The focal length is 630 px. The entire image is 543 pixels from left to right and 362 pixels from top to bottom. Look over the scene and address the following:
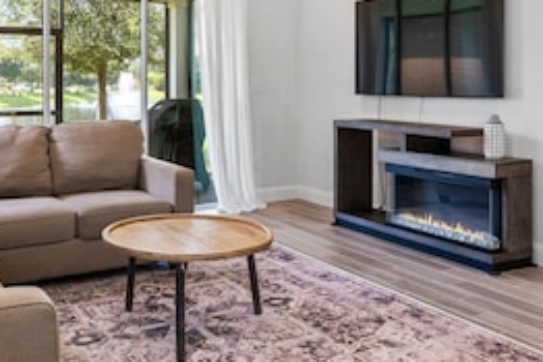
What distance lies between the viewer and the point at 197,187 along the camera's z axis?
5875 millimetres

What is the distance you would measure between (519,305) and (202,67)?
324 cm

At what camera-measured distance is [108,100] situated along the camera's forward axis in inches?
209

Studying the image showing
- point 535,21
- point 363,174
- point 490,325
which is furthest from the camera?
point 363,174

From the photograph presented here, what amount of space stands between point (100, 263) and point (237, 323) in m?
1.05

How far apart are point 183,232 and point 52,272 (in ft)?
3.05

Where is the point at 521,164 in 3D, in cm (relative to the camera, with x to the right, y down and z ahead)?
(152, -13, 413)

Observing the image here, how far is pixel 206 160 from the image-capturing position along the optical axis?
19.2ft

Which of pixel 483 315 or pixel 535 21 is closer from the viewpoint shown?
pixel 483 315

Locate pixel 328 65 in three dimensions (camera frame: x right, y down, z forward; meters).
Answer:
(0.51, -1.11, 5.92)

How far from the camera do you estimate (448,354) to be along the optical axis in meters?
2.91

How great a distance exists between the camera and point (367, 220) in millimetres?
5032

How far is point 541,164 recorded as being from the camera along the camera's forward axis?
13.9 feet

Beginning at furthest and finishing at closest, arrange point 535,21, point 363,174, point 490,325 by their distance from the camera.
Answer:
point 363,174 → point 535,21 → point 490,325

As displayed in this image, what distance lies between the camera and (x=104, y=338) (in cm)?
297

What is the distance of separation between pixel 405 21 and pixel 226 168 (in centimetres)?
201

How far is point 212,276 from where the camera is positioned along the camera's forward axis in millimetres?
3879

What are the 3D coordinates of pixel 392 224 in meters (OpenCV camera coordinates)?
(0.87, 0.29, 4.88)

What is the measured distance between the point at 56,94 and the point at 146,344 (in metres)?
2.83

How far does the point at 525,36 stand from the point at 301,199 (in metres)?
2.81

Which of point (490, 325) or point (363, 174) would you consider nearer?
point (490, 325)

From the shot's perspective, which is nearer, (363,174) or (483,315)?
(483,315)

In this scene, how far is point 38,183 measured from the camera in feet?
13.0
